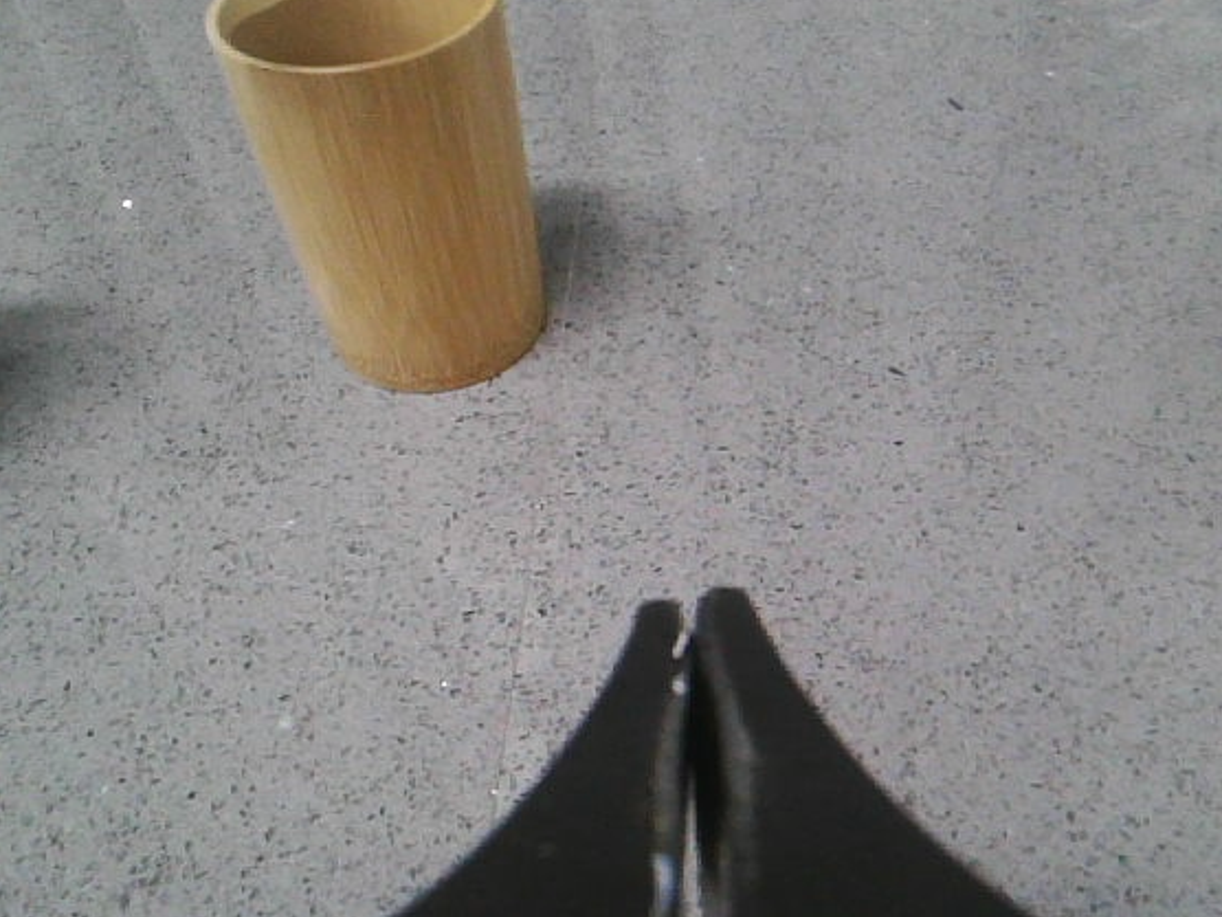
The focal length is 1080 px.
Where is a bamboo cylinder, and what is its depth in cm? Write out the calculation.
Location: (385, 126)
Edge pixels: (277, 207), (517, 113)
Span in the image = √((517 - 277)² + (207 - 113)²) = 258 px
Real span ≈ 7.7 cm
Distance = focal length · real span / span in the image = 1080 · 7.7 / 258 = 32.2 cm
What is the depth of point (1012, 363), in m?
0.389
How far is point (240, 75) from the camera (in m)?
0.289
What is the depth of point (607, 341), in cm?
40.0
